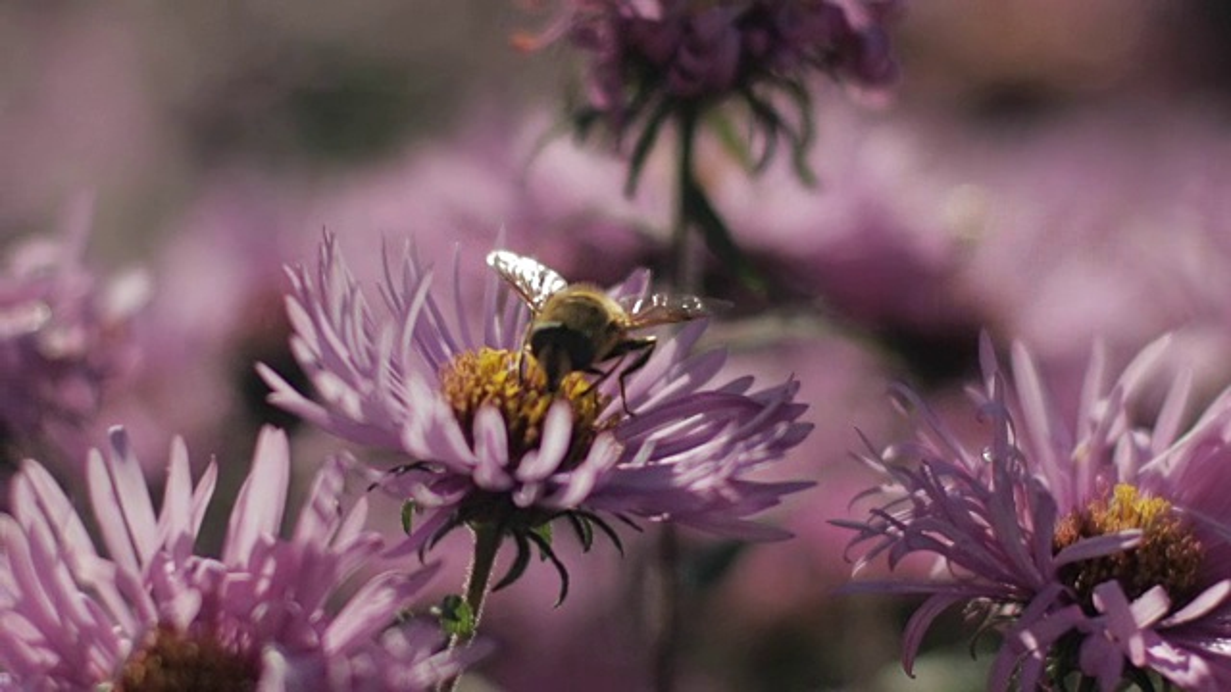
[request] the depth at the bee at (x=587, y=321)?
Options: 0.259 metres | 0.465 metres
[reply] 0.259 metres
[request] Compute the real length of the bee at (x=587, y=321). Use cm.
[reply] 1.7 centimetres
